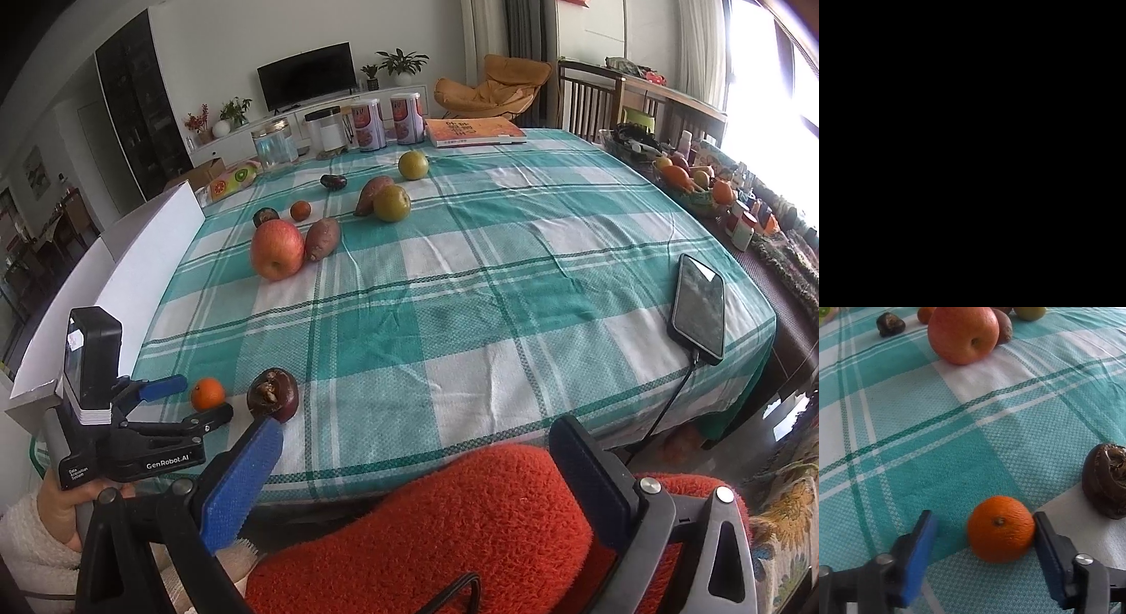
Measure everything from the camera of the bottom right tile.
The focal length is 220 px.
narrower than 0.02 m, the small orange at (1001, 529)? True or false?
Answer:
False.
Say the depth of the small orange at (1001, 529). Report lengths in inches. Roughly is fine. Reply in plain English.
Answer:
The small orange at (1001, 529) is at a depth of 4 in.
